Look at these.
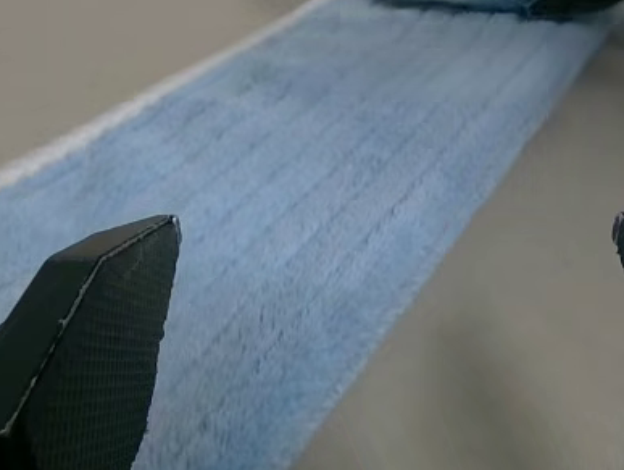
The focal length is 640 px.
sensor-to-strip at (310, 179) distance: 17.6 cm
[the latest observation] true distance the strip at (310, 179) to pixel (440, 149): 4.2 cm
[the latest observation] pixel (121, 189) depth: 17.2 cm
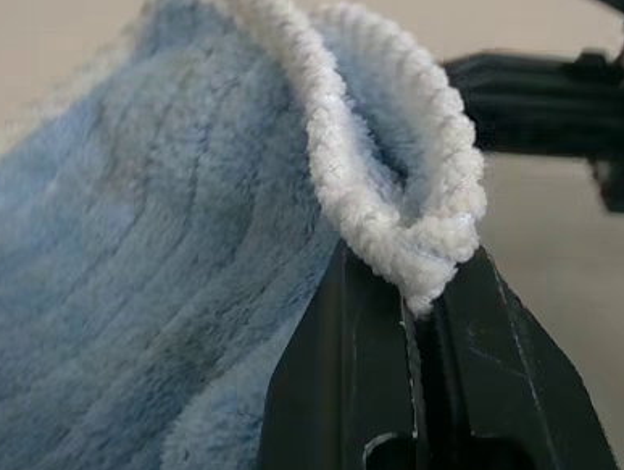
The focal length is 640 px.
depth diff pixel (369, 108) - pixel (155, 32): -2.9 cm
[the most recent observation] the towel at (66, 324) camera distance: 12.5 cm
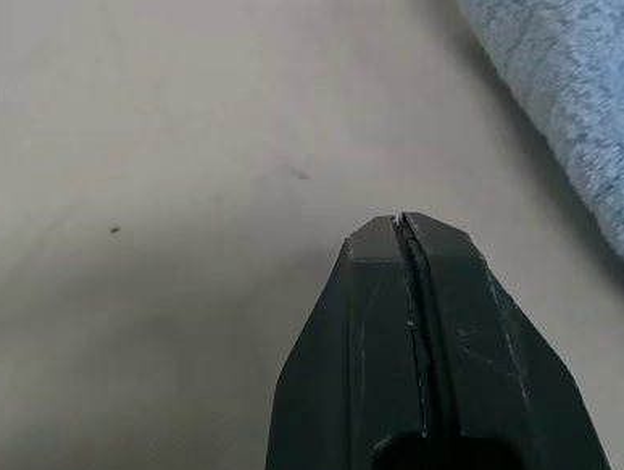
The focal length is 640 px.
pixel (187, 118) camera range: 15.3 cm
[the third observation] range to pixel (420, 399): 6.2 cm
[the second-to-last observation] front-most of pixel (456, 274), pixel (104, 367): pixel (456, 274)
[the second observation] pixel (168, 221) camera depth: 12.5 cm
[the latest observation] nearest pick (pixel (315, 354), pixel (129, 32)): pixel (315, 354)
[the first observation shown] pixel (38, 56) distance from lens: 22.6 cm
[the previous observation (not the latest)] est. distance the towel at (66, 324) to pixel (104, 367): 1.4 cm
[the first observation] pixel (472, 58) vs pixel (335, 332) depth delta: 8.4 cm
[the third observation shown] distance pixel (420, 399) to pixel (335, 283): 2.0 cm
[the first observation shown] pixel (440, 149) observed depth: 18.7 cm
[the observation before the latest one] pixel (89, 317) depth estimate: 12.5 cm
